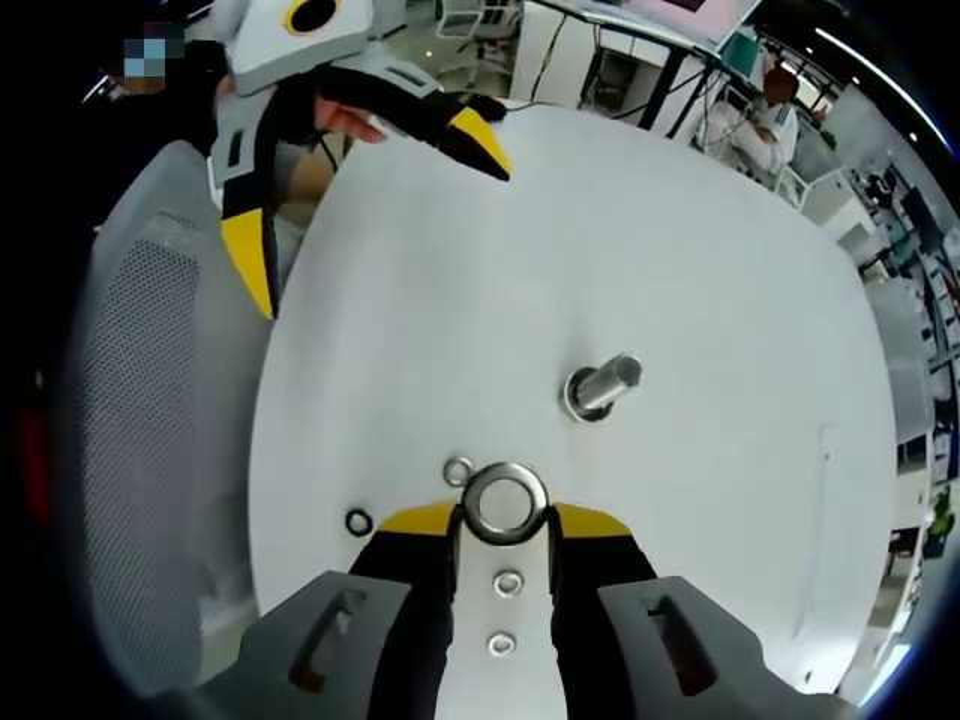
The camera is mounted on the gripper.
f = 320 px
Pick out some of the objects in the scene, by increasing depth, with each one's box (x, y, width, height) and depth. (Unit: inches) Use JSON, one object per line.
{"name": "small silver metal ring", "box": [494, 570, 30, 28], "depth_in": 6.5}
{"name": "metal peg with base", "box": [561, 354, 81, 69], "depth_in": 6.8}
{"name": "small silver metal ring", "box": [442, 456, 32, 32], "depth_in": 7.3}
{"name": "white desk", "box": [249, 106, 647, 614], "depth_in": 9.0}

